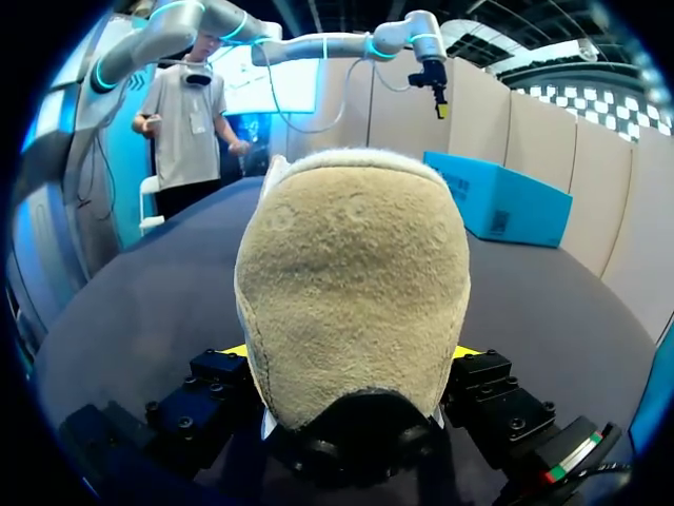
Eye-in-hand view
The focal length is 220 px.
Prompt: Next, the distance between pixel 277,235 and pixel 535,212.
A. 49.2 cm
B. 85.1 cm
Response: A

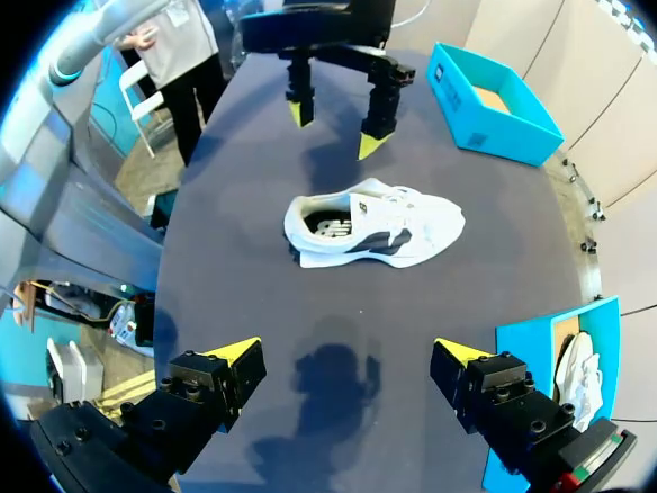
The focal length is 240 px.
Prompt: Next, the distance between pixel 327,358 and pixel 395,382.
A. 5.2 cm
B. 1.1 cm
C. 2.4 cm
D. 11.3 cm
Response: D

